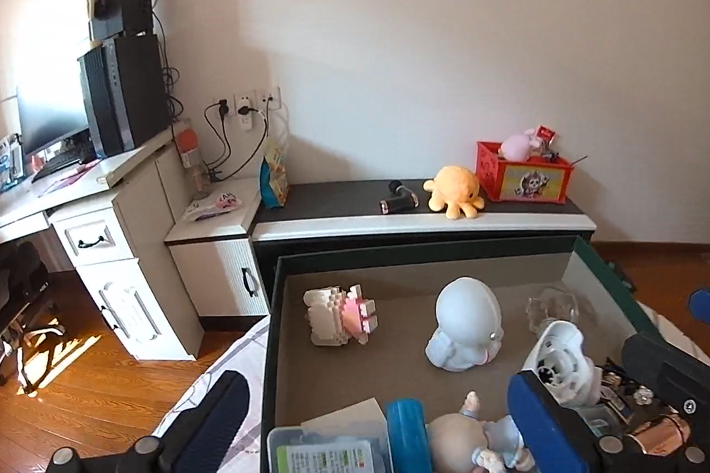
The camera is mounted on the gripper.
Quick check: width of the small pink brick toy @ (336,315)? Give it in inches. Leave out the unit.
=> 1.9
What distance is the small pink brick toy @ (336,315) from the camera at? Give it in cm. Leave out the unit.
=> 24.5
